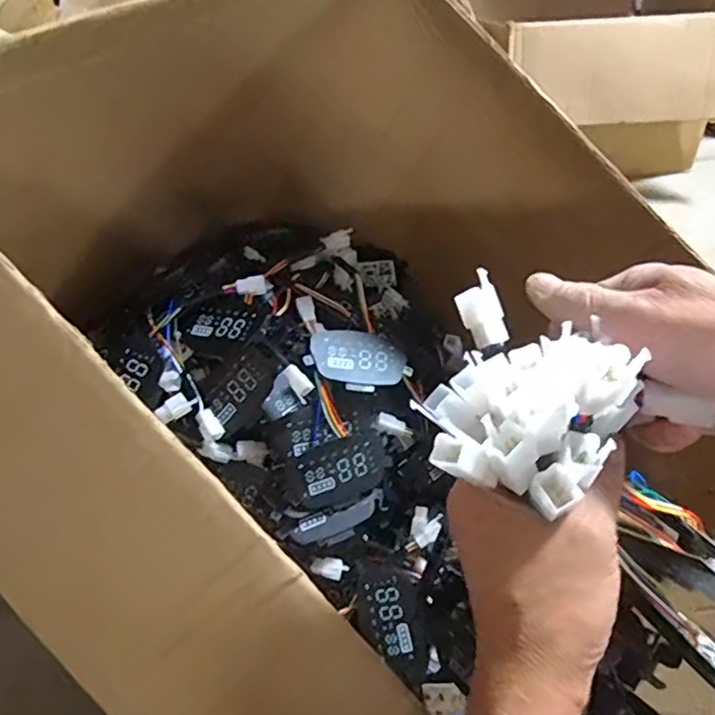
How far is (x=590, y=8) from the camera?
5.800 ft

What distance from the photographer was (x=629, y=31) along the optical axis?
1.349 meters

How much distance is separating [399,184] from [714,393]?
0.531 m

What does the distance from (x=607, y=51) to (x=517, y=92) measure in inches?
41.04

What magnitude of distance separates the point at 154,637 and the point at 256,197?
590mm

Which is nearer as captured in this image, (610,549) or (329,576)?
(610,549)

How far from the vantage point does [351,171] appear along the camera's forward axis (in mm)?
751

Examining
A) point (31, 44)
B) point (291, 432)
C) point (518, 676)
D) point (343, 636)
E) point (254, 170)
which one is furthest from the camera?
point (254, 170)

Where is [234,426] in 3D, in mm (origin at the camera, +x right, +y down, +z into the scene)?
(-126, 70, 622)

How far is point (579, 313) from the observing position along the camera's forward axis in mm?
297

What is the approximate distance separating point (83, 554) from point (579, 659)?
0.307m

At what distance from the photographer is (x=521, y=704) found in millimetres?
233

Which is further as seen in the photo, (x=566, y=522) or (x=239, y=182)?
(x=239, y=182)

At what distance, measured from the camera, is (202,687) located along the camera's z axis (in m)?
0.361

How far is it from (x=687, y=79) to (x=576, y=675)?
1558mm

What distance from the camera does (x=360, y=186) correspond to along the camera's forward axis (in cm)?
76.4

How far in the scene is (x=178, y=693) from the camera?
0.366m

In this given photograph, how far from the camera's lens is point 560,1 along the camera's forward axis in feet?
5.665

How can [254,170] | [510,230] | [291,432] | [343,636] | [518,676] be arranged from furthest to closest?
[254,170] > [510,230] > [291,432] > [343,636] > [518,676]

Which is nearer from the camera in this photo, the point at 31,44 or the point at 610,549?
the point at 610,549

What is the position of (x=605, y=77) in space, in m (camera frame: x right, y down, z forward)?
(0.594, -0.671, 1.450)

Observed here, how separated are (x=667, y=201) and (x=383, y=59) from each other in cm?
119.1

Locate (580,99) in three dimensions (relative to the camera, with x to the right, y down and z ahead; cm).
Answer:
(55.3, -64.0, 150.0)
